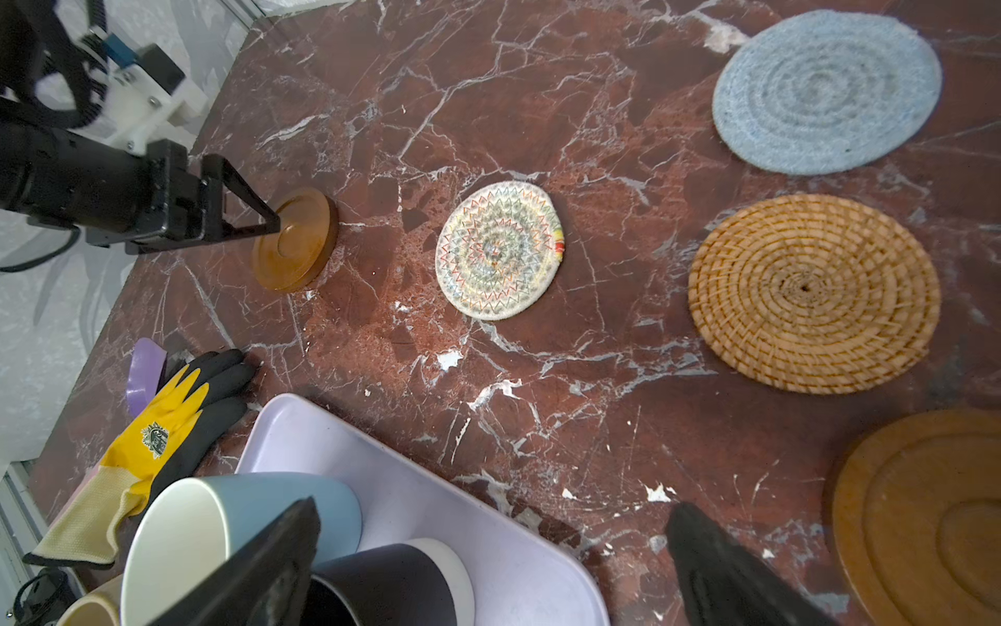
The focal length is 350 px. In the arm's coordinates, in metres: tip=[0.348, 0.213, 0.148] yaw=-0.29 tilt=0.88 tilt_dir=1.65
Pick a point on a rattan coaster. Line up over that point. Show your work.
Rattan coaster: pixel (815, 298)
Spot straight below the gripper: (574, 475)
Error right in the picture ≈ 0.137 m
Error up in the picture ≈ 0.085 m
Picture right, in the arm's axes = (cos(yaw), sin(yaw)) = (cos(-0.29), sin(-0.29)) = (0.958, -0.286)
Picture up, in the arm's axes = (-sin(yaw), cos(yaw)) = (0.286, 0.958)
Move = error right × picture right + error up × picture up = 0.137 × (0.958, -0.286) + 0.085 × (0.286, 0.958) = (0.156, 0.042) m
New position = tip + move = (0.348, 0.213) + (0.156, 0.042) = (0.504, 0.255) m
Length of the move = √(0.156² + 0.042²) = 0.162 m
Already lined up (within 0.02 m)? 0.162 ≥ 0.02, so no
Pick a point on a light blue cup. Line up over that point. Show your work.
Light blue cup: pixel (206, 514)
Spot straight below the gripper: (574, 475)
Error right in the picture ≈ -0.198 m
Error up in the picture ≈ -0.017 m
Picture right, in the arm's axes = (cos(yaw), sin(yaw)) = (cos(-0.29), sin(-0.29)) = (0.958, -0.286)
Picture up, in the arm's axes = (-sin(yaw), cos(yaw)) = (0.286, 0.958)
Move = error right × picture right + error up × picture up = -0.198 × (0.958, -0.286) + (-0.017) × (0.286, 0.958) = (-0.195, 0.040) m
New position = tip + move = (0.348, 0.213) + (-0.195, 0.040) = (0.153, 0.253) m
Length of the move = √((-0.195)² + 0.040²) = 0.199 m
Already lined up (within 0.02 m)? 0.199 ≥ 0.02, so no
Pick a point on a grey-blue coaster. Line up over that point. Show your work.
Grey-blue coaster: pixel (829, 89)
Spot straight below the gripper: (574, 475)
Error right in the picture ≈ 0.171 m
Error up in the picture ≈ 0.203 m
Picture right, in the arm's axes = (cos(yaw), sin(yaw)) = (cos(-0.29), sin(-0.29)) = (0.958, -0.286)
Picture up, in the arm's axes = (-sin(yaw), cos(yaw)) = (0.286, 0.958)
Move = error right × picture right + error up × picture up = 0.171 × (0.958, -0.286) + 0.203 × (0.286, 0.958) = (0.222, 0.146) m
New position = tip + move = (0.348, 0.213) + (0.222, 0.146) = (0.570, 0.359) m
Length of the move = √(0.222² + 0.146²) = 0.266 m
Already lined up (within 0.02 m)? 0.266 ≥ 0.02, so no
